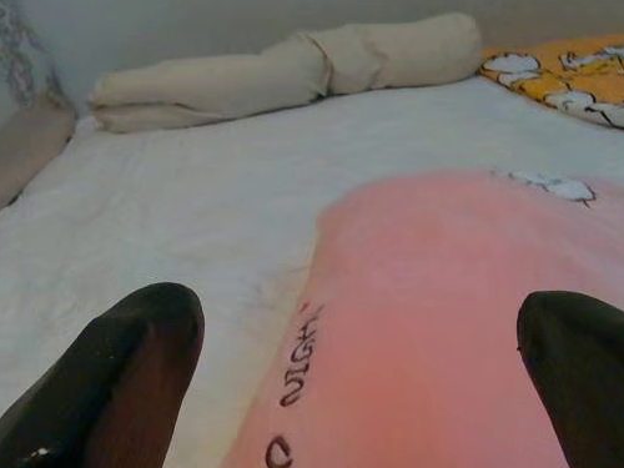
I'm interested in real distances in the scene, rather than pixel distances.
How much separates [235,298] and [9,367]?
7.83 inches

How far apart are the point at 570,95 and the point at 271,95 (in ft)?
1.77

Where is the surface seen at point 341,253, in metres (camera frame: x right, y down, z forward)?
(0.017, 0.012, 0.290)

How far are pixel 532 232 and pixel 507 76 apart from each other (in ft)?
2.84

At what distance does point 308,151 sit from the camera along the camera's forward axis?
0.83 meters

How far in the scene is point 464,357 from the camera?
0.646 ft

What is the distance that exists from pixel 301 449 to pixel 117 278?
41.5 cm

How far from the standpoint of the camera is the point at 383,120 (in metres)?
0.91

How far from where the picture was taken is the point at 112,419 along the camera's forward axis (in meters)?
0.06

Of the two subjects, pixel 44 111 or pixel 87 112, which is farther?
pixel 87 112

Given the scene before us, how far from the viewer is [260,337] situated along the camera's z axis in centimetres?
43.1

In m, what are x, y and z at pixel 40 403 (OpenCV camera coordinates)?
(-0.033, 0.021, 0.062)

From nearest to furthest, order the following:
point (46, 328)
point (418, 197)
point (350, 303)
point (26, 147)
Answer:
point (350, 303)
point (418, 197)
point (46, 328)
point (26, 147)

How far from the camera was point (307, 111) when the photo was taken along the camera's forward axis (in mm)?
1005

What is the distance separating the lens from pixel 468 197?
30.8cm

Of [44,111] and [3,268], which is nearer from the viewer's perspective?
[3,268]

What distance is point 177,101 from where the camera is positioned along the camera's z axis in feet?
3.23

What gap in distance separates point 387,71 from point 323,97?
0.467ft

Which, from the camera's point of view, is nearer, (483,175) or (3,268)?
(483,175)

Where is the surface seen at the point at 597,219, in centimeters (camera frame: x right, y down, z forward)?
(16.8, -0.9, 29.9)

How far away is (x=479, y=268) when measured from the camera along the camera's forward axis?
0.24 m

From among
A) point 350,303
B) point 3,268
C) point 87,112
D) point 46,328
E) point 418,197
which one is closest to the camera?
point 350,303

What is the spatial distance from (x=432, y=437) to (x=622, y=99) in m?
0.87
